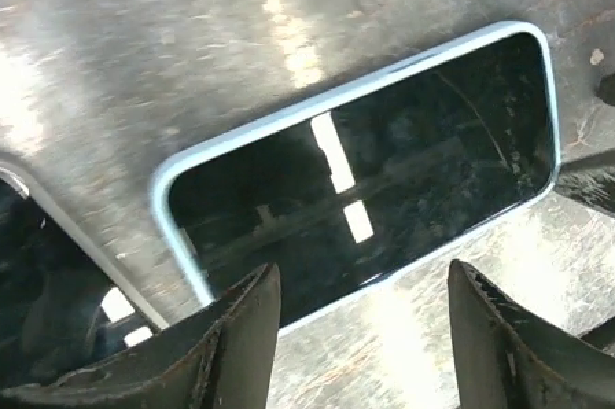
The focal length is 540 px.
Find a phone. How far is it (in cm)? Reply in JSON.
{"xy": [356, 180], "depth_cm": 18.9}
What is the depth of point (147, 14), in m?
0.154
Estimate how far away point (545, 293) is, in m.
0.269
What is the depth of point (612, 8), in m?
0.222
